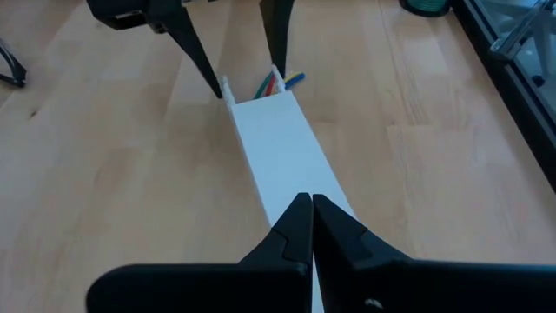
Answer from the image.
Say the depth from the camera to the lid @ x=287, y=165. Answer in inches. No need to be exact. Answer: 7 inches
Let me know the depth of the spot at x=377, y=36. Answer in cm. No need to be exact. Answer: 35 centimeters
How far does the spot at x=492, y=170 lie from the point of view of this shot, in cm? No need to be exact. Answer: 25 centimeters
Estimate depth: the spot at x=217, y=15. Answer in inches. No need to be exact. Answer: 15 inches
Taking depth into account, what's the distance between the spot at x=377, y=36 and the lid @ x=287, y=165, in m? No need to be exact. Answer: 0.26 meters
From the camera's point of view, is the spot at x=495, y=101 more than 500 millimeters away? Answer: nope
